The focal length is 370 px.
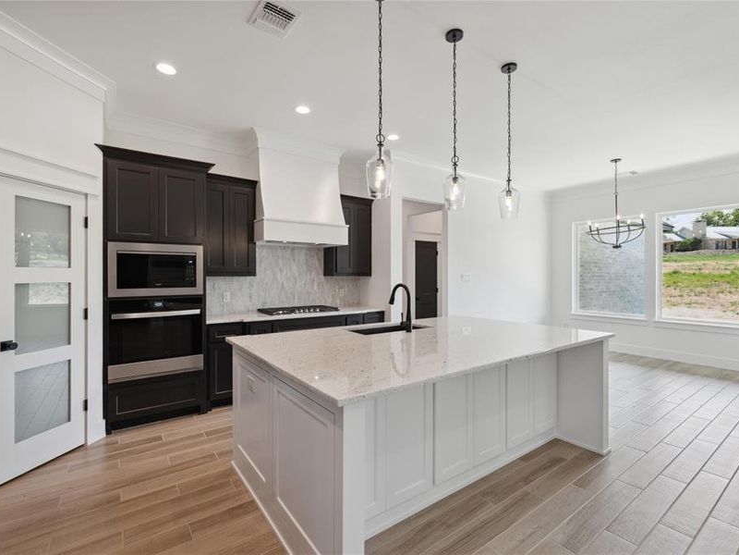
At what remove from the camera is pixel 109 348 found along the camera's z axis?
3134 mm

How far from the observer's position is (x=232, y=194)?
403cm

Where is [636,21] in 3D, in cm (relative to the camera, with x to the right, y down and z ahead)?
(166, -158, 224)

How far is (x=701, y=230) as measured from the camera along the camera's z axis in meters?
5.42

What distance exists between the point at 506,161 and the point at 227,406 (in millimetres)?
4625

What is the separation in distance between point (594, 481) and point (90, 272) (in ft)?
13.0

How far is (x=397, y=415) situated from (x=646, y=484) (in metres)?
1.73

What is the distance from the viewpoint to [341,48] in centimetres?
254

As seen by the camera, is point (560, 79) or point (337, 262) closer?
point (560, 79)

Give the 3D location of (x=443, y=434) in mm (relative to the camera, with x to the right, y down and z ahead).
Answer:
(445, 932, 2170)

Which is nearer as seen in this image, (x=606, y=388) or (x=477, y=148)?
(x=606, y=388)

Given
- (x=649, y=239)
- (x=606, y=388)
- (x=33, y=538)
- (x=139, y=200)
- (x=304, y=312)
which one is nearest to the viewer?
(x=33, y=538)

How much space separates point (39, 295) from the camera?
267cm

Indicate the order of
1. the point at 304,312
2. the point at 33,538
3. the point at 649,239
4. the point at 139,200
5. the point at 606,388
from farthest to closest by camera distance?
the point at 649,239 → the point at 304,312 → the point at 139,200 → the point at 606,388 → the point at 33,538

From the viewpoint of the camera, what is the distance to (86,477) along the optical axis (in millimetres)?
2484

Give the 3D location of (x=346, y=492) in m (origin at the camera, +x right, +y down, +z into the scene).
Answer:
(-0.08, 0.81, 1.38)

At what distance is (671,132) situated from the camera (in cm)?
399

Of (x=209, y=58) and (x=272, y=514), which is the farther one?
(x=209, y=58)

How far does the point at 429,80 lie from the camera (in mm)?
2922

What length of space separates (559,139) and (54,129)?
4782 millimetres

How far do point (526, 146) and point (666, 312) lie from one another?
3785 millimetres

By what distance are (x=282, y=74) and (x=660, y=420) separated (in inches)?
174

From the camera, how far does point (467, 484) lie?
7.57ft
